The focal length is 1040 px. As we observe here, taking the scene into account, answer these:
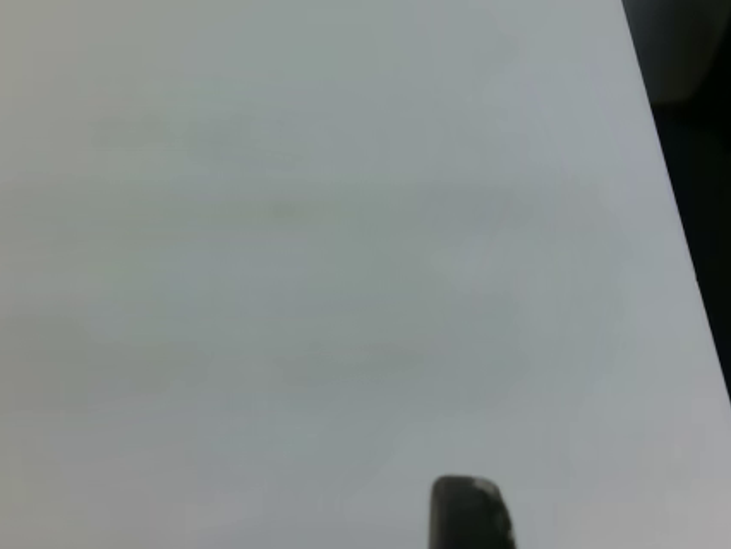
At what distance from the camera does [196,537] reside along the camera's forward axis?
459mm

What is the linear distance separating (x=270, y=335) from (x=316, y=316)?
0.03m

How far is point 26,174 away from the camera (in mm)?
544

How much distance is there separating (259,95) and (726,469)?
30.7cm

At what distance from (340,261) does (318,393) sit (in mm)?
74

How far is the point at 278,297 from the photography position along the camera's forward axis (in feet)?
1.71

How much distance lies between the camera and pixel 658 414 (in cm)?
51.0

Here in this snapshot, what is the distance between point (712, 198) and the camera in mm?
745

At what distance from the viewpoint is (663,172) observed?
578mm

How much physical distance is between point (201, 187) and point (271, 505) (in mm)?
176

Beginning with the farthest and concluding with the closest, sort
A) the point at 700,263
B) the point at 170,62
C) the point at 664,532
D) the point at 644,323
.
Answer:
the point at 700,263 → the point at 170,62 → the point at 644,323 → the point at 664,532

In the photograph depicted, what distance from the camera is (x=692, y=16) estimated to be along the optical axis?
94.1cm

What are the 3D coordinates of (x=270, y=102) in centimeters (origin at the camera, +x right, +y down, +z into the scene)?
(-5.3, -9.7, 58.1)

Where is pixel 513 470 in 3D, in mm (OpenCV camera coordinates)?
(68, 91, 489)

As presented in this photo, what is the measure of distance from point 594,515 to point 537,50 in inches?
10.75

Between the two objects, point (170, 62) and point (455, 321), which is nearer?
point (455, 321)

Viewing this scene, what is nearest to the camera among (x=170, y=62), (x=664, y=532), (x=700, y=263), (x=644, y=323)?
(x=664, y=532)

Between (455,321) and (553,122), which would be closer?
(455,321)

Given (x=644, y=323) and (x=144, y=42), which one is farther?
(x=144, y=42)

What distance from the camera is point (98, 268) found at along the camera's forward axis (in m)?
0.52

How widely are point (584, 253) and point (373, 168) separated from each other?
0.390 ft

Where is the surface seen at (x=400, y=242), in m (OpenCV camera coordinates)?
(0.018, -0.017, 0.544)

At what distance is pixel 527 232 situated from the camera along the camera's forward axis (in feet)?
1.81
